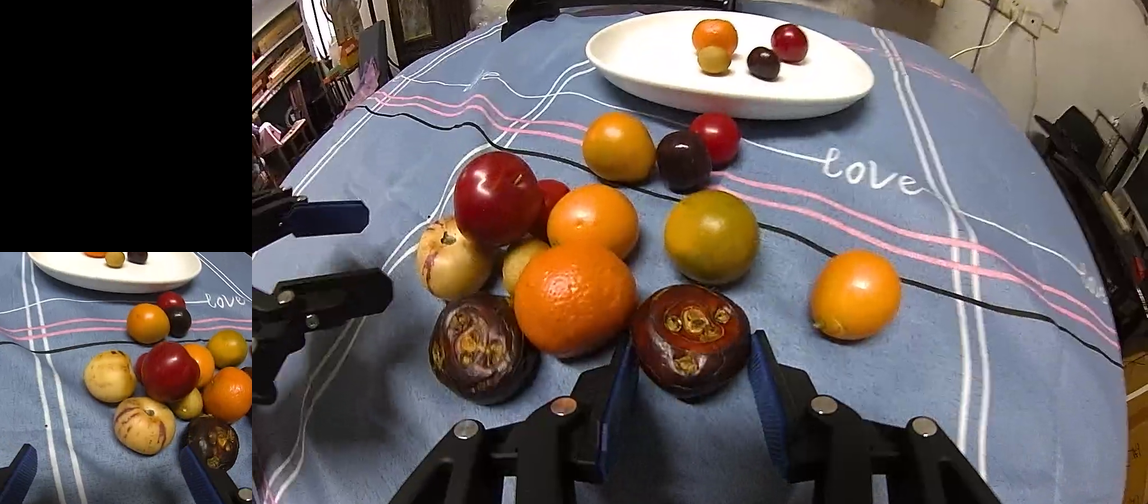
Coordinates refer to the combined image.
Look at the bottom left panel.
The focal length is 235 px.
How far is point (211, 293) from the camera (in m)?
0.29
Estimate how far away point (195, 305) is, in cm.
27.2
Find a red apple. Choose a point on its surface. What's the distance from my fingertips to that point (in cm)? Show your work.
Where the fingertips would meet: pixel (107, 446), depth ~ 13.1 cm
Red apple: pixel (169, 372), depth ~ 13.9 cm
Forward = object depth - fingertip depth = 13.9 - 13.1 = 0.8 cm
Right of the fingertips ~ 3.8 cm
Down from the fingertips ~ -4.3 cm
Straight-line distance = sqrt(forward**2 + right**2 + down**2) = sqrt(0.8**2 + 3.8**2 + (-4.3)**2) = 5.8 cm
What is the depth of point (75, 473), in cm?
14.1
